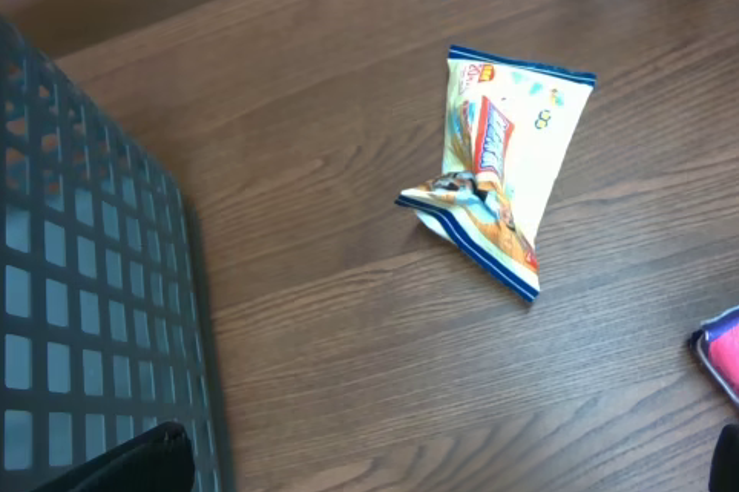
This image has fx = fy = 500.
Euclidean distance, fingertips → the grey basket at (85, 353)?
A) 26.7 centimeters B) 43.4 centimeters
A
